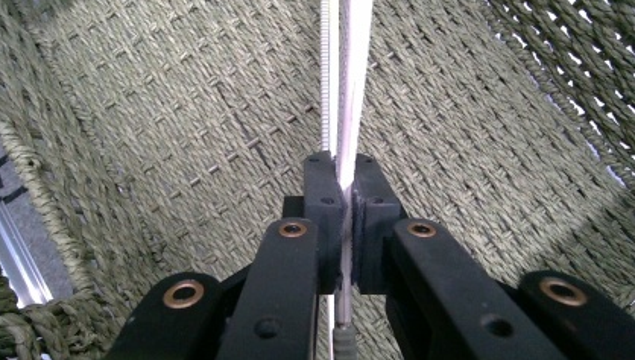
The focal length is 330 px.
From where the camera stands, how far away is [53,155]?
5.75 inches

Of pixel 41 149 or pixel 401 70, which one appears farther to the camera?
pixel 401 70

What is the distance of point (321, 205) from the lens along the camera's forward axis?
8.4 cm

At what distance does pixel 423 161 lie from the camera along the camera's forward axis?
194 millimetres

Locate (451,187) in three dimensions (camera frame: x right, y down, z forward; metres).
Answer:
(0.078, 0.004, 0.192)

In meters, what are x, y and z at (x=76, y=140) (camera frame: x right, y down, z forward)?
(-0.130, -0.021, 0.176)

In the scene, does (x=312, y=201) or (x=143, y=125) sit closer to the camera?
(x=312, y=201)

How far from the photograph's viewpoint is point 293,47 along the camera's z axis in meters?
0.206

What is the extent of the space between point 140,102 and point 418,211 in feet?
0.587

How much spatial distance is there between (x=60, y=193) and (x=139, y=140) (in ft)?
0.226

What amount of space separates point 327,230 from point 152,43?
0.188 metres

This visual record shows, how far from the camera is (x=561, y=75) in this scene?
19.1cm

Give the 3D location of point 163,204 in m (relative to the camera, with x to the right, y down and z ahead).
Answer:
(-0.089, 0.014, 0.190)

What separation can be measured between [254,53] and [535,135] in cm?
17.8

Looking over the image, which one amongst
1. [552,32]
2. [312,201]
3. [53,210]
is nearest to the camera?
[312,201]

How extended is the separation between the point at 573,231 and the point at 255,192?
0.604 ft

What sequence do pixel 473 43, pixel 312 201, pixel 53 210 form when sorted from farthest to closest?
pixel 473 43 → pixel 53 210 → pixel 312 201

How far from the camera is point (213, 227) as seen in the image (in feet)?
0.616

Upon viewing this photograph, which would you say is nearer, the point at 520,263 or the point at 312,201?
the point at 312,201

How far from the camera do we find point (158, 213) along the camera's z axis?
0.189 m

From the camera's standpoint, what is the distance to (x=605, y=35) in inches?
6.27

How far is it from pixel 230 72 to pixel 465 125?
0.147 meters

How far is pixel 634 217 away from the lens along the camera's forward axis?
0.621ft
